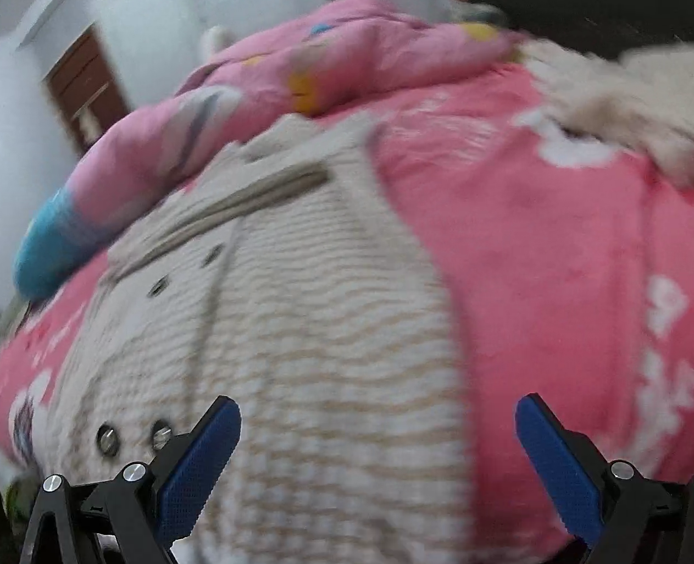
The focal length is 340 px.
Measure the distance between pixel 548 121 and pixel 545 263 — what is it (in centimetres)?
25.6

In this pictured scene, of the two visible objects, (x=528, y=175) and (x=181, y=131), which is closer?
(x=528, y=175)

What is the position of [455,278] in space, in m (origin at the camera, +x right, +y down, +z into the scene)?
(0.063, -0.002, 0.191)

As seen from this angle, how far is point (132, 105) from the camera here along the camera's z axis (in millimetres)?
2046

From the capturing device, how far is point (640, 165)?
0.651 feet

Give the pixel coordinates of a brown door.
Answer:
[86, 89]

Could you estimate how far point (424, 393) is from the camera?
0.138 meters

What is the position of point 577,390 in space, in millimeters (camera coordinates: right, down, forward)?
(94, 44, 111)

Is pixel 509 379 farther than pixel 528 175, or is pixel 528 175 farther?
pixel 528 175

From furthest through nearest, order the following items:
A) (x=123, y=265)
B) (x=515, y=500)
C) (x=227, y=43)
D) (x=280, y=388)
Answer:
1. (x=227, y=43)
2. (x=123, y=265)
3. (x=280, y=388)
4. (x=515, y=500)

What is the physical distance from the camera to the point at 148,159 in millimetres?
713

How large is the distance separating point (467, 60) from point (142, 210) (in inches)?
34.92

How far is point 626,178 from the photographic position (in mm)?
195

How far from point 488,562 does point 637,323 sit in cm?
12.5

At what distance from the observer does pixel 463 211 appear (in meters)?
0.240

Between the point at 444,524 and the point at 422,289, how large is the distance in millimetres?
118

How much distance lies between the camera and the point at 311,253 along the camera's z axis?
238mm

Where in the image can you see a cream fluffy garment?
[663,111]

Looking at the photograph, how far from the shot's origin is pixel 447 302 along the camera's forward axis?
17.2cm
